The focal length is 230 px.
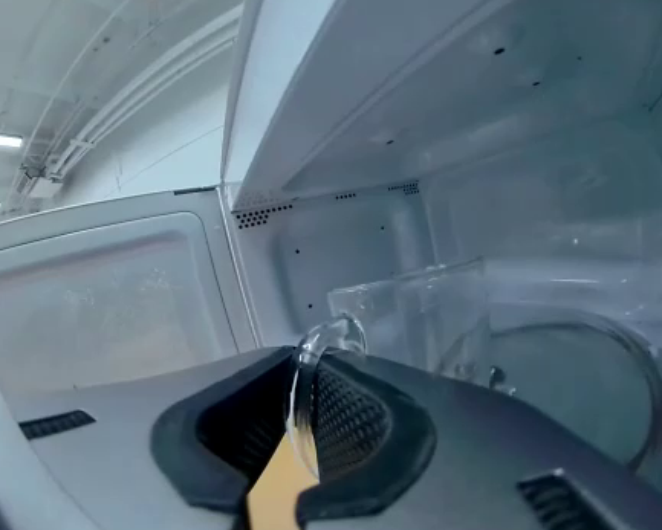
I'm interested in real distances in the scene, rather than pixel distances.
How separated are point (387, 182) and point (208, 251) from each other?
0.743 feet

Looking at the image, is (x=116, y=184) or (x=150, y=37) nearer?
(x=150, y=37)

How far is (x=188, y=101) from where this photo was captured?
6.022 feet

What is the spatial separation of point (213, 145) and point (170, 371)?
234.9 centimetres

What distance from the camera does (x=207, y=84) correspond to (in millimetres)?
1760

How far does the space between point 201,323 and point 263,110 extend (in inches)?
7.89

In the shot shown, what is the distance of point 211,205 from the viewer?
0.20 m

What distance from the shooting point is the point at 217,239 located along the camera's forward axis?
0.20 m

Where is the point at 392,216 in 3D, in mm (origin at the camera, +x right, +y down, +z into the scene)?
(87, -67, 319)

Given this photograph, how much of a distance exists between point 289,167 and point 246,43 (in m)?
0.06

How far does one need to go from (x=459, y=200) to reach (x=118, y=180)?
3.73 meters

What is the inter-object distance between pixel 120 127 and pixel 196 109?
1562mm

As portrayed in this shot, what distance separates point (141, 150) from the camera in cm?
206.5

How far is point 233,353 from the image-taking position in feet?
0.71

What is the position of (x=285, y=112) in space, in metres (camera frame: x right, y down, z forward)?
(-0.012, -0.041, 0.053)

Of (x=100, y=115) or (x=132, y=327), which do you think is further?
(x=100, y=115)

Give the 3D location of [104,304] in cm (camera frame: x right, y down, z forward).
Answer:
(-18.5, 4.1, 14.1)

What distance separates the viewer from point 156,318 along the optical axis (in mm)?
171

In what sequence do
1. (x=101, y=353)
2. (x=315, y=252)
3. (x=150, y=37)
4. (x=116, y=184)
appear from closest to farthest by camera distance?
(x=101, y=353)
(x=315, y=252)
(x=150, y=37)
(x=116, y=184)

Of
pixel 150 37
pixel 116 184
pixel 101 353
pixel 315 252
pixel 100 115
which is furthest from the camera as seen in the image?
pixel 116 184

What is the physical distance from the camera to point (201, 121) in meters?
1.86

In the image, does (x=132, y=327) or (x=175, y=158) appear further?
(x=175, y=158)

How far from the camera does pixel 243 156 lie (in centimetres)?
9.5
